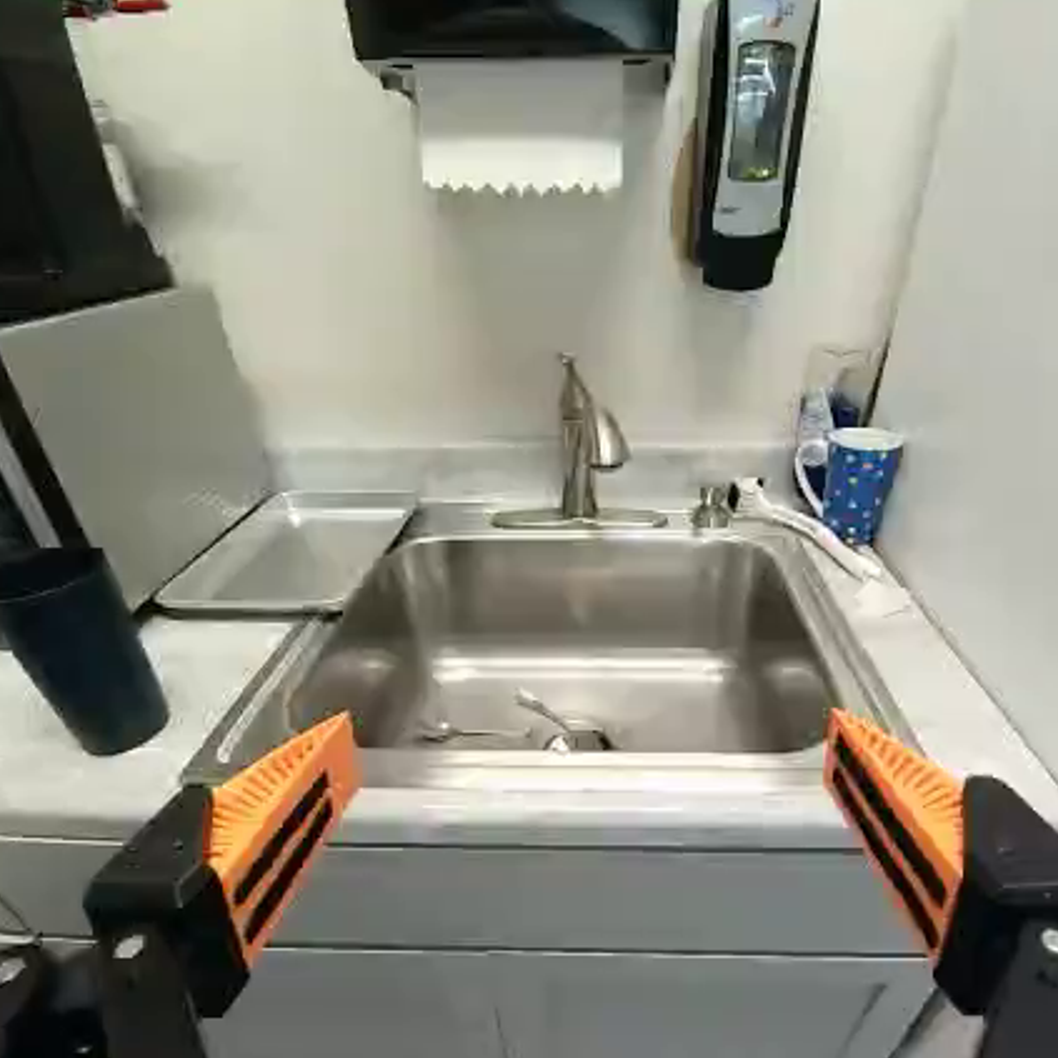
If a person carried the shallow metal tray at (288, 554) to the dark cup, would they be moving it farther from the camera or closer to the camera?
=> closer
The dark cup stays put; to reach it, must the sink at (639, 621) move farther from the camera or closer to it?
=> closer
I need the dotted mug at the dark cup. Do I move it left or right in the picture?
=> left
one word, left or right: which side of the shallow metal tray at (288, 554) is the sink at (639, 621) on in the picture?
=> right
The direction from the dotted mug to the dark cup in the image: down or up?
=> down
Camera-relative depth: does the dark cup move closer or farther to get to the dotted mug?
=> farther
